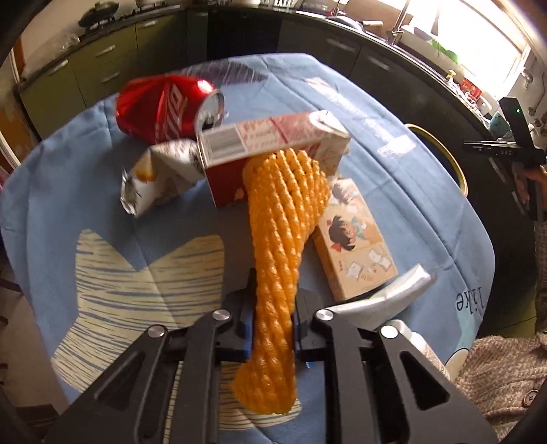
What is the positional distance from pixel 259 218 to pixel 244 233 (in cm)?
5.6

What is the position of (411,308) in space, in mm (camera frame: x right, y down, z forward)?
(130, 78, 152)

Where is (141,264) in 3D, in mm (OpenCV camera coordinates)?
(-99, 31, 137)

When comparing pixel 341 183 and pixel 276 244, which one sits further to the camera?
pixel 341 183

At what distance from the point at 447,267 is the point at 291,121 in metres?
0.234

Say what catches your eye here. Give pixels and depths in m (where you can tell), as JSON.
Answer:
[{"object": "orange foam net", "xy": [283, 232]}, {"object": "cartoon card box", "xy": [355, 246], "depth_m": 0.155}, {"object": "silver tube", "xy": [386, 297], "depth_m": 0.130}, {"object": "red can", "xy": [160, 106], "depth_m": 0.150}, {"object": "red-and-white carton", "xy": [267, 136], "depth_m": 0.135}, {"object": "crumpled small carton", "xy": [154, 180], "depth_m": 0.137}]

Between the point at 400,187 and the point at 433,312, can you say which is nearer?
the point at 433,312

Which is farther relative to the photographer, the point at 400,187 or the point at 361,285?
the point at 400,187

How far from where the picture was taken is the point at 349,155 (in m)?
0.225

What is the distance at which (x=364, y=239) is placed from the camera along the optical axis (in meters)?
0.159

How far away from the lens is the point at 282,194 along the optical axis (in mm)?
113

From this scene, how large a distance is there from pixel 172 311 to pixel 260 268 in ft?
0.268

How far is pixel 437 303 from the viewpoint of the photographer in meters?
0.157

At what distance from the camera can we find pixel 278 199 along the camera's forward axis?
0.367 ft

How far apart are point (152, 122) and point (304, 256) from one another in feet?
0.609

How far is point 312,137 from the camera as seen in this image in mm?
138

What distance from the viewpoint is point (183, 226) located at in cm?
15.7

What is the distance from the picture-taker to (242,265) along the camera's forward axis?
0.495 feet
